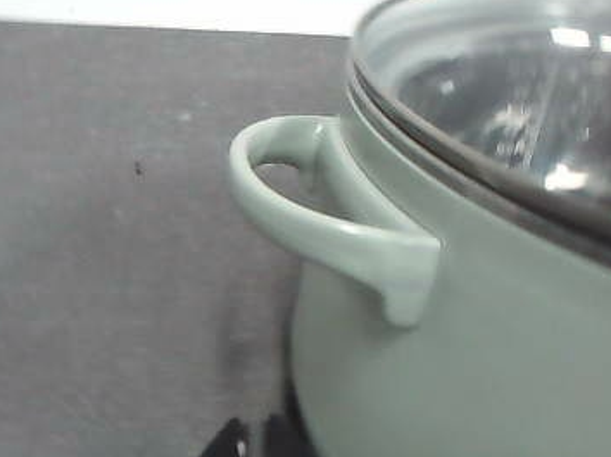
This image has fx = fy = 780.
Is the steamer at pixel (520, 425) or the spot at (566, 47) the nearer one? the steamer at pixel (520, 425)
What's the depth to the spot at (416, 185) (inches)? around 7.2 inches
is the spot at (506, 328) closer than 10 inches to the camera yes
